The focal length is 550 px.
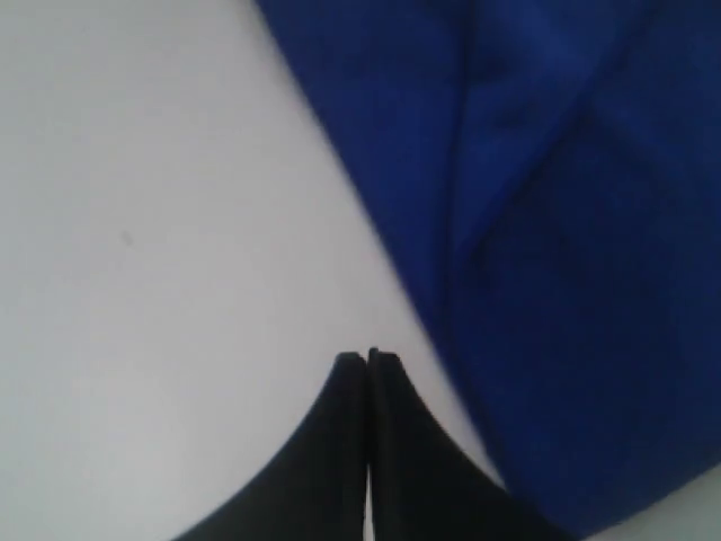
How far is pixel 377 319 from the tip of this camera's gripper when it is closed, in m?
0.110

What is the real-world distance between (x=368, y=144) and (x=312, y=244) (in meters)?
0.048

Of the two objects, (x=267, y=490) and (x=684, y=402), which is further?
(x=684, y=402)

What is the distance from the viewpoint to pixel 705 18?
242 mm

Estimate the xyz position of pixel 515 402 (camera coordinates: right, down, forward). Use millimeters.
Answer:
(62, 62, 220)

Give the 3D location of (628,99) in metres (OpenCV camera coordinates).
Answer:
(0.115, -0.062, 0.238)

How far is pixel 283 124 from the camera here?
237mm

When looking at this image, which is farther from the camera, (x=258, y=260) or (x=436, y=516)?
(x=258, y=260)

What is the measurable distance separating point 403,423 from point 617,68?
211mm

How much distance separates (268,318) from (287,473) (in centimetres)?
15.7

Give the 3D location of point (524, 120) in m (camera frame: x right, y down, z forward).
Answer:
(0.069, -0.052, 0.231)

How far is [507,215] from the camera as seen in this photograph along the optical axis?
0.228 metres

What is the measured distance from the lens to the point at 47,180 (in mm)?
229

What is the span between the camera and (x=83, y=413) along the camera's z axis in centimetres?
21.9

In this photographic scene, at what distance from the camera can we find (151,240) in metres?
0.228

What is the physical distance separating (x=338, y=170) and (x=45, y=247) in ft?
0.402

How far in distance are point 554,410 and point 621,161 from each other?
0.107m

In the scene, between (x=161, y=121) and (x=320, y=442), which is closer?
(x=320, y=442)

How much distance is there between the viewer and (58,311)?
0.223 metres

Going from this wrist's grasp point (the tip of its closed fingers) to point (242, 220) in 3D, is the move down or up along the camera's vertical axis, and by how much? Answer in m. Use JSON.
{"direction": "up", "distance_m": 0.042}

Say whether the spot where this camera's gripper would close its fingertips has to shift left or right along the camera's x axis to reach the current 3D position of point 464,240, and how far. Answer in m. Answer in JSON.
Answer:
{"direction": "right", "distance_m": 0.042}

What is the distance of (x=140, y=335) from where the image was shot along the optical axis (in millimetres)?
224

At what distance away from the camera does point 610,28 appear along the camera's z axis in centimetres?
23.8

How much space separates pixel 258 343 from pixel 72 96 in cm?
12.9

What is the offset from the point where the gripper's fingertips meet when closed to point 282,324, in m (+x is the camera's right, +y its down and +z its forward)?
(-0.033, 0.000, 0.108)
